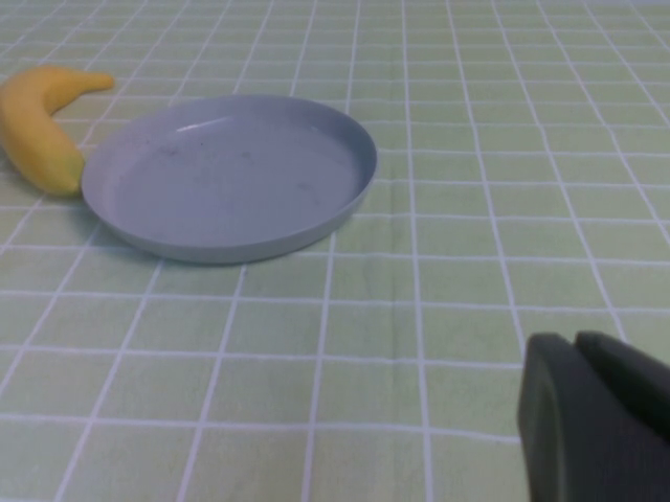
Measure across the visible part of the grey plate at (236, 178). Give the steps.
True size ≈ 18.4 cm
Edge pixels: (82, 179), (371, 179)
Size in the image = 371 − 82 = 289 px
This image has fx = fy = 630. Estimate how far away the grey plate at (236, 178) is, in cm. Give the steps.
Depth = focal length × true size ÷ size in the image = 630 × 18.4 ÷ 289 = 40.1 cm
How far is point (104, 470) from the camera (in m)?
0.268
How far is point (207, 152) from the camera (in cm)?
45.2
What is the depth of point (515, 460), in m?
0.268
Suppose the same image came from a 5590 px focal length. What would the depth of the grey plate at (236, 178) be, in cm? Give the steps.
Depth = focal length × true size ÷ size in the image = 5590 × 18.4 ÷ 289 = 355.9 cm
